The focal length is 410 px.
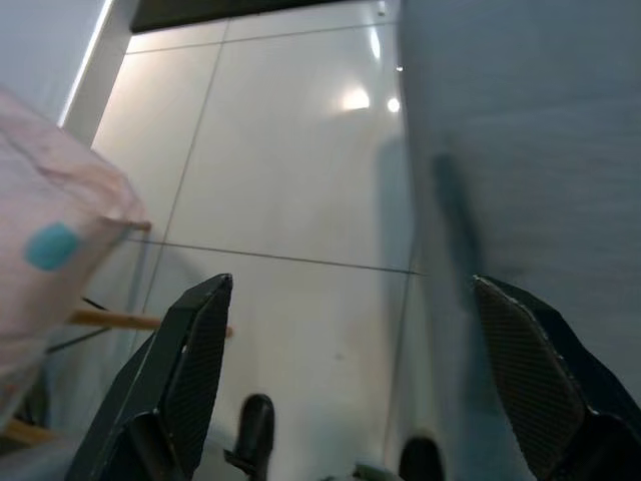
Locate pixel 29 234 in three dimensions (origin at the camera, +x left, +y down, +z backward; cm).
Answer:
(25.4, 0.0, -35.5)

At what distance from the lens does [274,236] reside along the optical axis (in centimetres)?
86.2

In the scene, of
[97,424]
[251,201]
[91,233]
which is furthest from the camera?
[251,201]

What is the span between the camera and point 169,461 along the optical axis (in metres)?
0.073

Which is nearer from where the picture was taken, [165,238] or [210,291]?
[210,291]

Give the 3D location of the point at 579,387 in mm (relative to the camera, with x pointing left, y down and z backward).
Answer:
(-45, 27, -71)

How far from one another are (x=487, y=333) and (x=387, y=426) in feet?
2.112

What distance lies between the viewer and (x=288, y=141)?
94.8 centimetres

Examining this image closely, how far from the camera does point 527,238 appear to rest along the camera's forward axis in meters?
0.249

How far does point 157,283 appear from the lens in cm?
92.6

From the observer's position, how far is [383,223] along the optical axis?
2.640 feet

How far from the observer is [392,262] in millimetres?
771

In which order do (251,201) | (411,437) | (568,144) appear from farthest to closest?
(251,201), (411,437), (568,144)

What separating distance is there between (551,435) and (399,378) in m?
0.656

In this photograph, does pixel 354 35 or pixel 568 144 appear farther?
pixel 354 35

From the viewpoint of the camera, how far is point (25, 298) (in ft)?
1.153

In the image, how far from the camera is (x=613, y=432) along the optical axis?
2.61 inches

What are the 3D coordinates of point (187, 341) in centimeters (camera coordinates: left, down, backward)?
(2.6, 2.1, -8.0)

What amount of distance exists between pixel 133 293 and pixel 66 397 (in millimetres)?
312

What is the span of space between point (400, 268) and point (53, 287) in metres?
0.556

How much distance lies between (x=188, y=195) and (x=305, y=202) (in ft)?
1.041

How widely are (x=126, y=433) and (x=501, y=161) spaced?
0.924ft

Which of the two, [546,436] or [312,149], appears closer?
[546,436]
